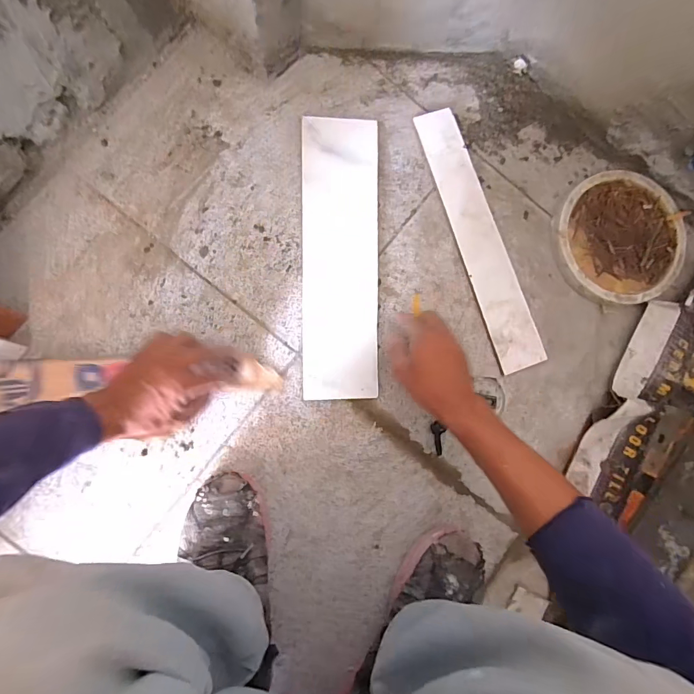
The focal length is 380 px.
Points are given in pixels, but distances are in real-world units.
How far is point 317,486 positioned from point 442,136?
0.527 m

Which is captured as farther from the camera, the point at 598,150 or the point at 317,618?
the point at 598,150

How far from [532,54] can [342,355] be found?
506 mm

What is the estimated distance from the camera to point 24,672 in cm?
11.9

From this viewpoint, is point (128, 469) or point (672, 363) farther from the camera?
point (672, 363)

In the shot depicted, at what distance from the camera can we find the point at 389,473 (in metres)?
0.519

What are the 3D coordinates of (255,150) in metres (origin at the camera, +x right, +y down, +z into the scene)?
(-0.129, -0.275, 0.531)

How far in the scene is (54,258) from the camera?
1.613 feet

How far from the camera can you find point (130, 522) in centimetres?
48.3

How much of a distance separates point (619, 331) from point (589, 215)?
0.587 feet

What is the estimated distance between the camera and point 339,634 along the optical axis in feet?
1.605

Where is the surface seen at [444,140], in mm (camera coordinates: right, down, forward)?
(142, -302, 553)

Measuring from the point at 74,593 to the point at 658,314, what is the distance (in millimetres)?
700

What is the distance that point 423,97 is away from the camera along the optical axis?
562mm

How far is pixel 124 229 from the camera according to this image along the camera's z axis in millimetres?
505

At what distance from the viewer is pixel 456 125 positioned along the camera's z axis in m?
0.557

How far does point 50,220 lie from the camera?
49.3 centimetres

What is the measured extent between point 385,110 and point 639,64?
1.032 feet

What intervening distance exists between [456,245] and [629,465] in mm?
406

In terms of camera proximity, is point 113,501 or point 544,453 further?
point 544,453

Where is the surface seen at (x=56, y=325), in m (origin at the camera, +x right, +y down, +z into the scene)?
(-0.374, -0.028, 0.487)
